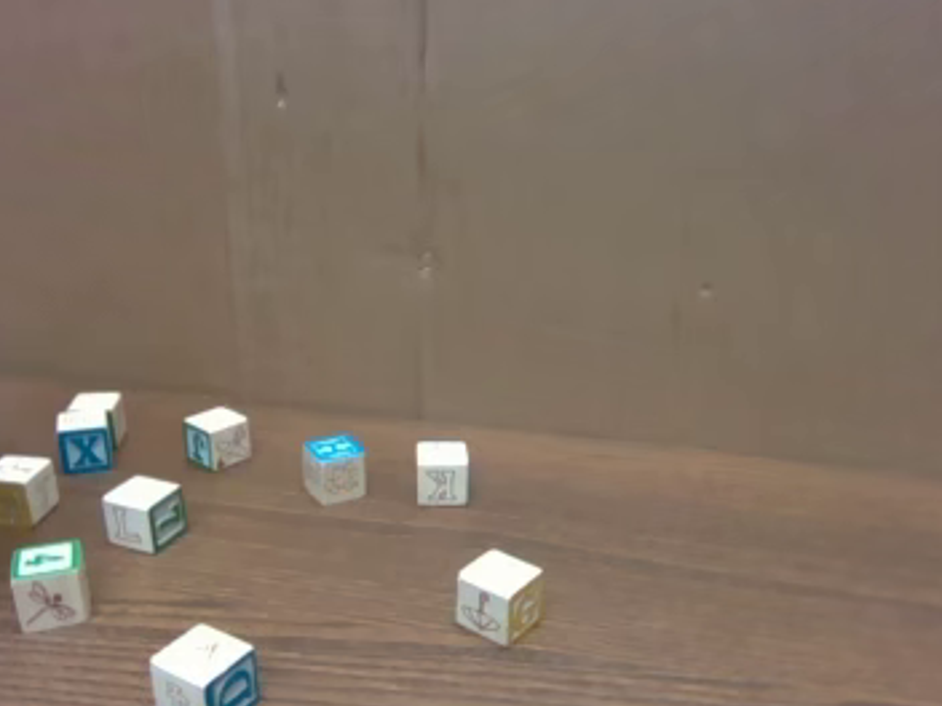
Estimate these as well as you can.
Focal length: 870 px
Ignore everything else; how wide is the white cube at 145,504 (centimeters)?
That'd be about 4.2 cm.
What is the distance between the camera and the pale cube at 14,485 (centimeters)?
About 48.2 cm.
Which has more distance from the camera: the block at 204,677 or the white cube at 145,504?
The white cube, I'd say.
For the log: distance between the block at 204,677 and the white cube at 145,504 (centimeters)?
Close to 15.6 cm.
